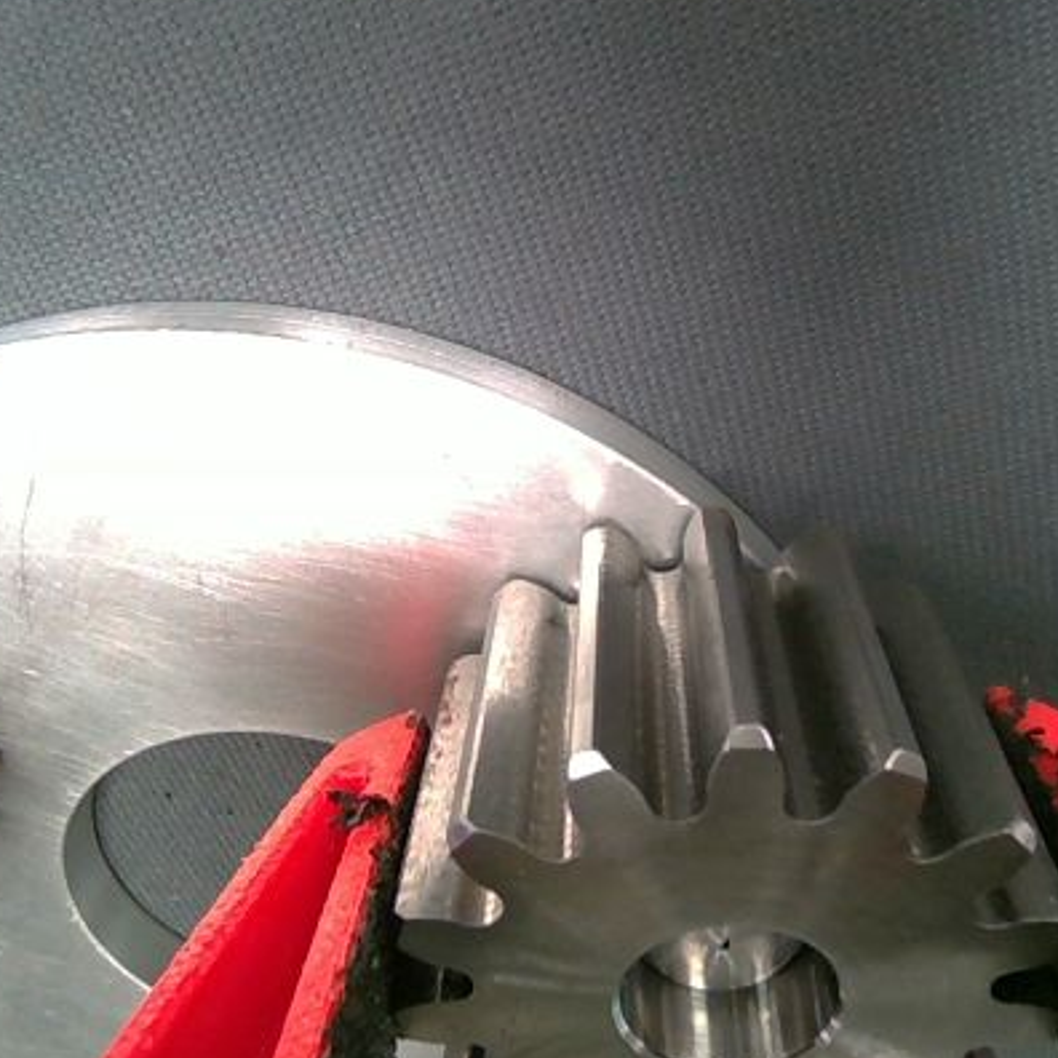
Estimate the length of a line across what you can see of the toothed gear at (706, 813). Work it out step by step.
True span: about 4.5 cm
Endpoints: (415, 813), (1027, 813)
Apparent span = 1027 - 415 = 612 px
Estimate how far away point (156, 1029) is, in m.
0.060
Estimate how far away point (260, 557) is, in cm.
9.0
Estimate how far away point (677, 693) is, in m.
0.075
